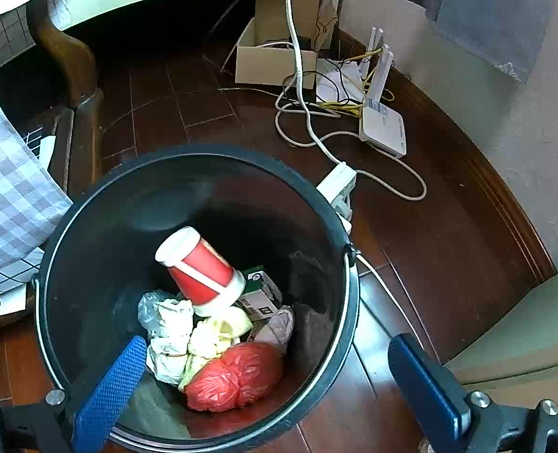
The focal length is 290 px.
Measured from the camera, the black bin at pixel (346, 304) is 17.2 cm away.
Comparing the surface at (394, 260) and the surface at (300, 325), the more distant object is the surface at (394, 260).
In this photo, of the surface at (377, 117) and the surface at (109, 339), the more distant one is the surface at (377, 117).
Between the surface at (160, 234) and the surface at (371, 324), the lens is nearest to the surface at (160, 234).
